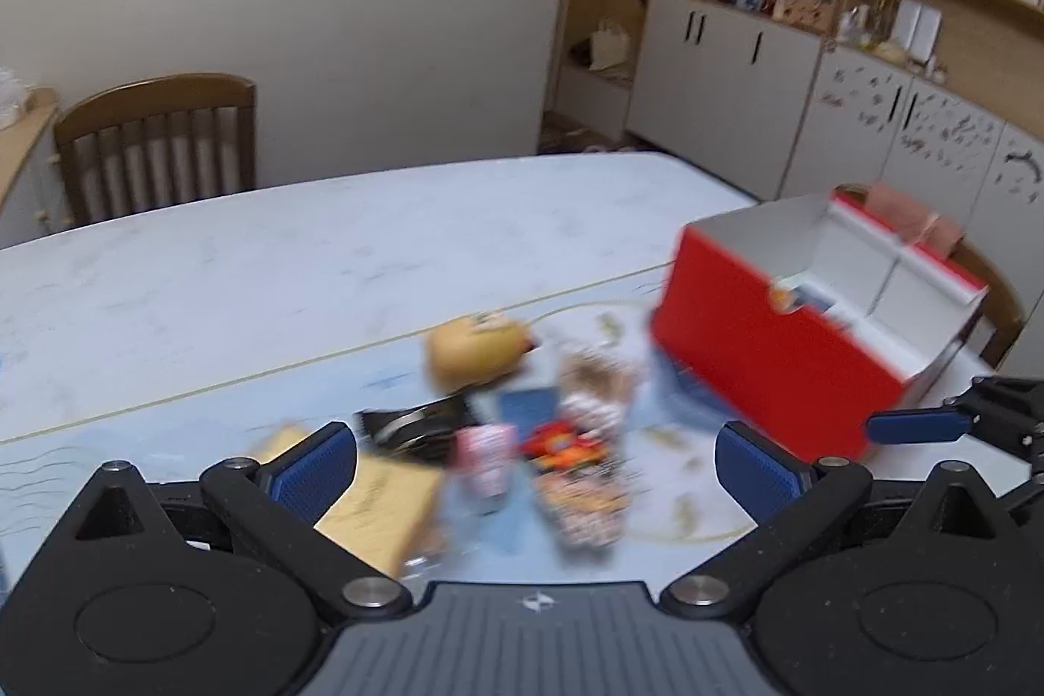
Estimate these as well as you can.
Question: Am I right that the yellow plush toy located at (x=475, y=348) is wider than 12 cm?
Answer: no

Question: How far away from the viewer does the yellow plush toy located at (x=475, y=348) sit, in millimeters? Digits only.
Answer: 368

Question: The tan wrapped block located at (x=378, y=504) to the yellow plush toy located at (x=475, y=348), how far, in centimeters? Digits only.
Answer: 13.9

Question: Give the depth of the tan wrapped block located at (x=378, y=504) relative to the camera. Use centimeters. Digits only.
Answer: 25.2

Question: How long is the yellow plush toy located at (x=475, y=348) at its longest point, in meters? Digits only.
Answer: 0.079

